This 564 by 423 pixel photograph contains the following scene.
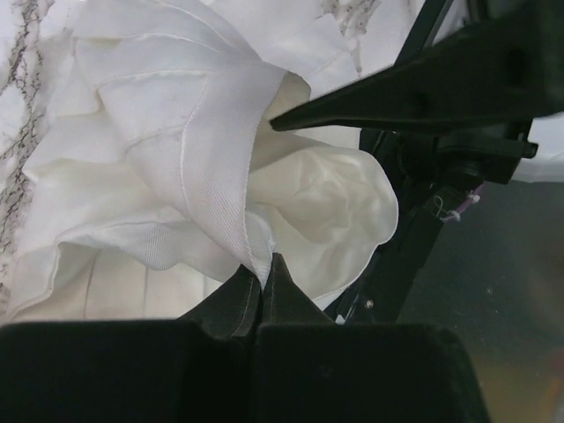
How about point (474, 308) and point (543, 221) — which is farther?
point (543, 221)

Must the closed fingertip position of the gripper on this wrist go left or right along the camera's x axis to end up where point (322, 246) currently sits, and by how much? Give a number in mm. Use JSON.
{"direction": "right", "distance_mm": 28}

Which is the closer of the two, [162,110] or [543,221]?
[162,110]

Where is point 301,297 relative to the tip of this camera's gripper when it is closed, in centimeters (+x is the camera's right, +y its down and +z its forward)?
(1.1, 0.3, -5.7)

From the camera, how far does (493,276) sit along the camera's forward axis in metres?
0.472

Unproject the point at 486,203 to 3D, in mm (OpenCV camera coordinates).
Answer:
(276, -17, 466)

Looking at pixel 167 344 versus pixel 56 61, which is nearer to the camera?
pixel 167 344

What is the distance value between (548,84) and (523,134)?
0.850 ft

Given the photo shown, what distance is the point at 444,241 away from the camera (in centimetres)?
44.2

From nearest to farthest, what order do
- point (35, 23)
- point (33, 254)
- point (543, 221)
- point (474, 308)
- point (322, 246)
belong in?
1. point (322, 246)
2. point (33, 254)
3. point (35, 23)
4. point (474, 308)
5. point (543, 221)

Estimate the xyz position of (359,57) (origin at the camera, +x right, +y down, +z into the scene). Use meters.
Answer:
(0.086, -0.182, 0.396)

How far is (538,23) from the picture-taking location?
65mm

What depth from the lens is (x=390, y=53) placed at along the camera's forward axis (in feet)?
1.348

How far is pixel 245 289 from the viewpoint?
9.9cm

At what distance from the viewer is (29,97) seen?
0.948 ft

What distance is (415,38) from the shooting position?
0.426 m

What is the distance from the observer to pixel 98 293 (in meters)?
0.266

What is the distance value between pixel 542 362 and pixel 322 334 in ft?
2.121

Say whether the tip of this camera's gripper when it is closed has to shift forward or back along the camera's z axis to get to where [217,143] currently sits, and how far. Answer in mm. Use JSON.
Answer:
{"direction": "back", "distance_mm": 28}

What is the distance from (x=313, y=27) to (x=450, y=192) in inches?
10.32

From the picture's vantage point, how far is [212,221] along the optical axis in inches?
4.53

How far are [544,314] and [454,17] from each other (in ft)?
1.456

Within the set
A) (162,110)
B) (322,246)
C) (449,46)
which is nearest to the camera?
(449,46)

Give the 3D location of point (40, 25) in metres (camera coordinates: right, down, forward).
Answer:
(-0.207, -0.162, 0.291)

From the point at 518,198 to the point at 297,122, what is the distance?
0.473 meters

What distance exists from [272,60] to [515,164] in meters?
0.247

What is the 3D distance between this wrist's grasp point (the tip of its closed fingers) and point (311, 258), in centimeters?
5.4
